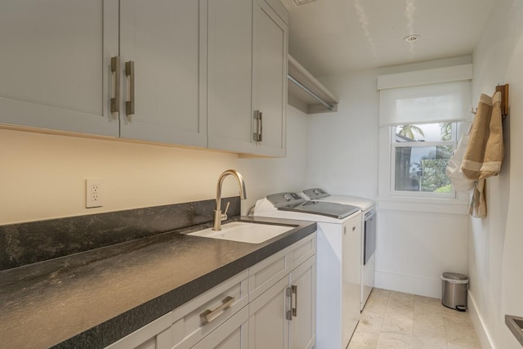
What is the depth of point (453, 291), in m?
2.76
